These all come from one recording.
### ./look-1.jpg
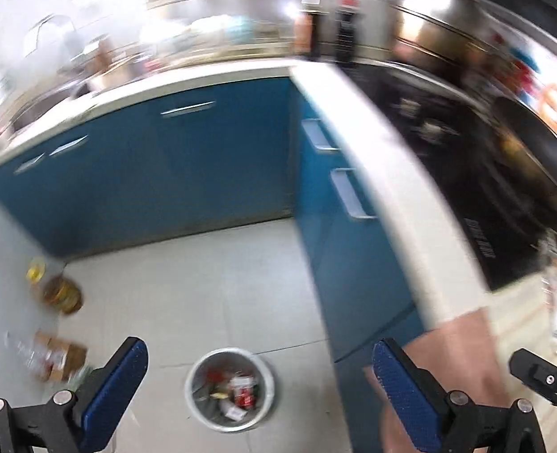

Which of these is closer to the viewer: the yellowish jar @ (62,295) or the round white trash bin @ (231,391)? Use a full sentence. Between the round white trash bin @ (231,391) and the yellowish jar @ (62,295), the nearer to the camera turns out to be the round white trash bin.
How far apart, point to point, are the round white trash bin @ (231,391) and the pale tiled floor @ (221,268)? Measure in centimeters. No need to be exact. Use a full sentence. A string stretched from the round white trash bin @ (231,391) to the pale tiled floor @ (221,268) would measure 54 cm.
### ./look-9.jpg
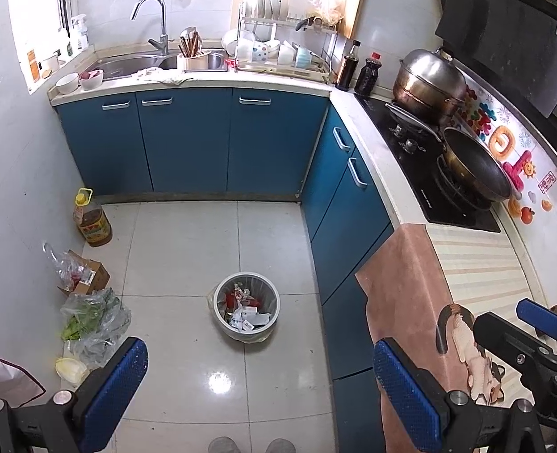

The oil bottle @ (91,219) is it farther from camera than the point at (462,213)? Yes
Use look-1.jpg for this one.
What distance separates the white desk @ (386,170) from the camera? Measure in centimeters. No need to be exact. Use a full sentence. Along the camera's viewing axis, the white desk @ (386,170) is 43 cm out.
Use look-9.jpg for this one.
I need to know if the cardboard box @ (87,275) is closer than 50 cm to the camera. No
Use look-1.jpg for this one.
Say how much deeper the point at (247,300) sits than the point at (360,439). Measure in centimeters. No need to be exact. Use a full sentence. The distance from the camera to the point at (247,300) exceeds that to the point at (360,439) by 46 cm.
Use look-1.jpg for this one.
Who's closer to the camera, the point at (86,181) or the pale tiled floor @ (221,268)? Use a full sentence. From the camera's viewpoint, the closer of the point at (86,181) and the pale tiled floor @ (221,268) is the point at (86,181).
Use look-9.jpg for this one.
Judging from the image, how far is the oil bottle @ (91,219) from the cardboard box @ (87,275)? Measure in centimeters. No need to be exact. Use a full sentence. The oil bottle @ (91,219) and the cardboard box @ (87,275) are 30 cm apart.
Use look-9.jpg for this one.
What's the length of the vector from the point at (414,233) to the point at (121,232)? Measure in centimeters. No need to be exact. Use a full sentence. In the real scene, the point at (414,233) and the point at (121,232) are separated by 141 cm, point to point.
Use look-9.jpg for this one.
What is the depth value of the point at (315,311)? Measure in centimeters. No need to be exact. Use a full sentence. The point at (315,311) is at a depth of 126 cm.
